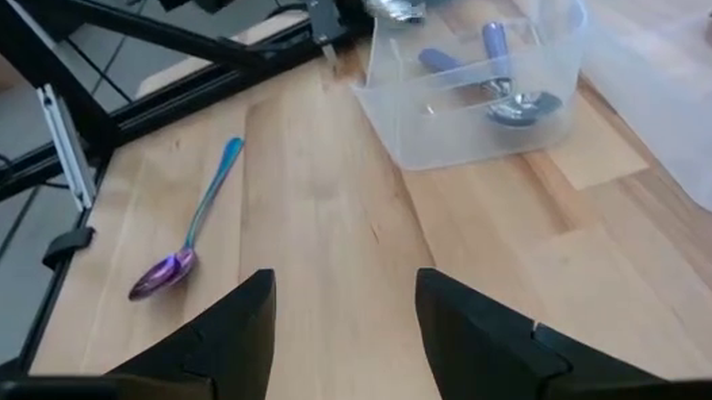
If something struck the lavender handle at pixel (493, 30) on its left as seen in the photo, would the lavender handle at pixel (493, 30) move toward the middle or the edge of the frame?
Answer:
the edge
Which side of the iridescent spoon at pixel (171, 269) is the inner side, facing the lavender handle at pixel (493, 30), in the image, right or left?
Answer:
right
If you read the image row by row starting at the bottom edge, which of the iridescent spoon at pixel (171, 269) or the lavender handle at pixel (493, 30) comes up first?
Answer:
the iridescent spoon
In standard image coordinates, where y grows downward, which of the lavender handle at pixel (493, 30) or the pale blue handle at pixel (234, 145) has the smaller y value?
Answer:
the lavender handle
